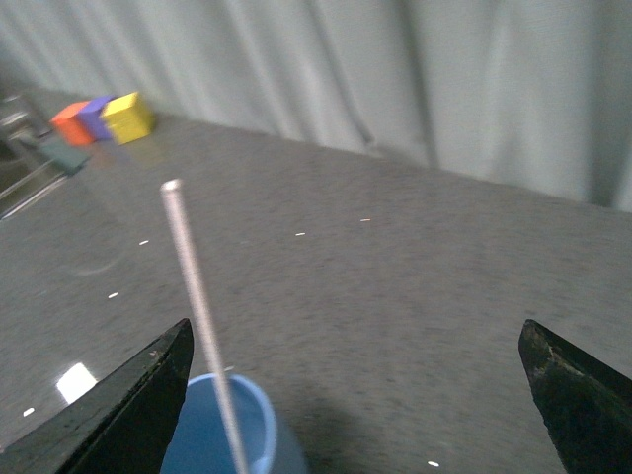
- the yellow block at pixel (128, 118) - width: 81 millimeters
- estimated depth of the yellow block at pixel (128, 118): 720 millimeters
